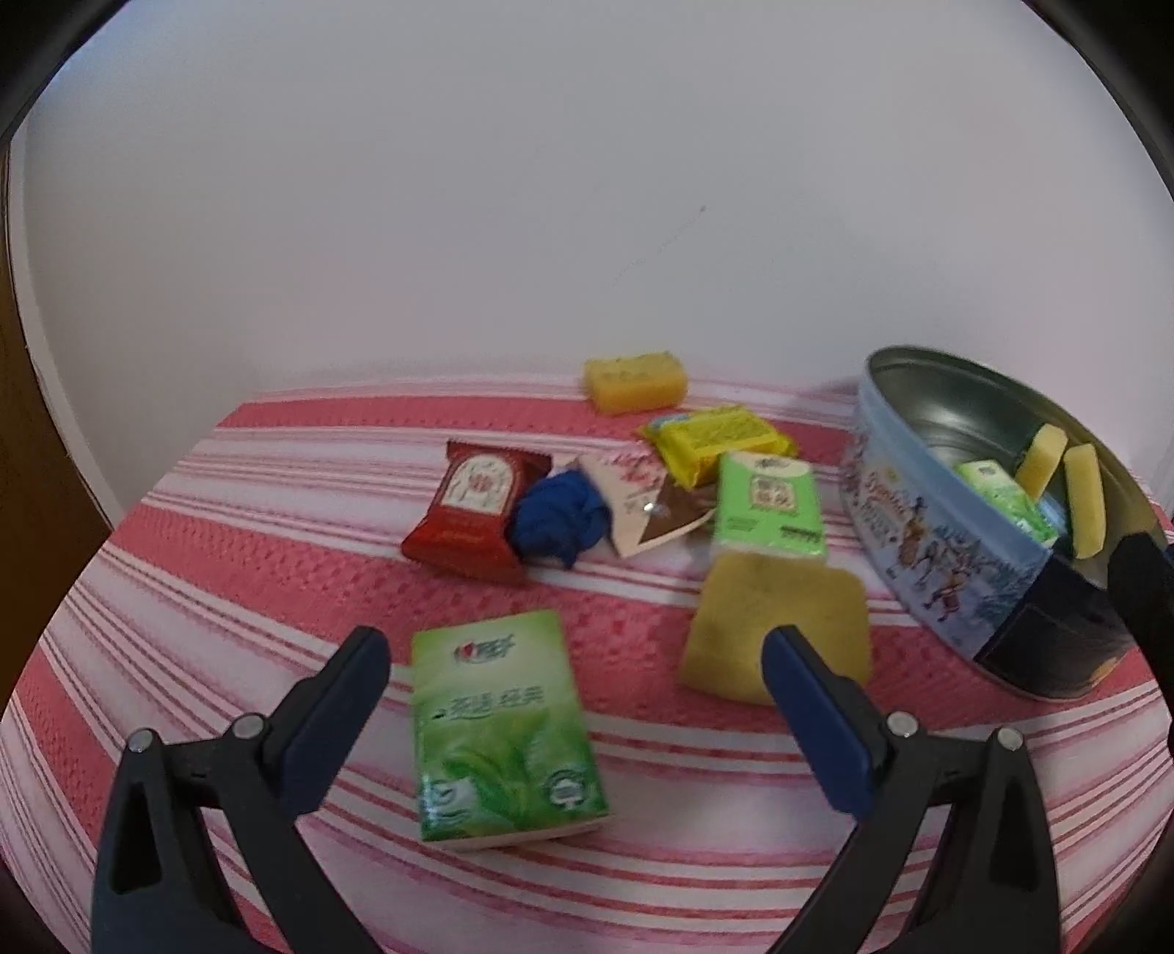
1. If a tool sweeps the sponge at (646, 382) leftward in the camera image, does the sponge get closer to the red packet at (458, 534)?
Yes
2. Assuming they are the same real size, which would fill less of this camera's frame, the sponge or the red packet at (458, 534)?
The sponge
3. If the arm swaps the places of the red packet at (458, 534) and the sponge, which way does the red packet at (458, 534) travel in the image, right or left?
Right
4. Taking image rows numbered from the bottom, is the row of the red packet at (458, 534) minus the row of the sponge negative or positive?
Negative
5. Compared with panning left, does panning the camera right carry less or more chance of the red-and-white striped cloth at (230, 584) blocking the middle of the view?
Less
6. If this photo were mirrored side-to-side, on which side of centre would the red-and-white striped cloth at (230, 584) be: left or right?
Right
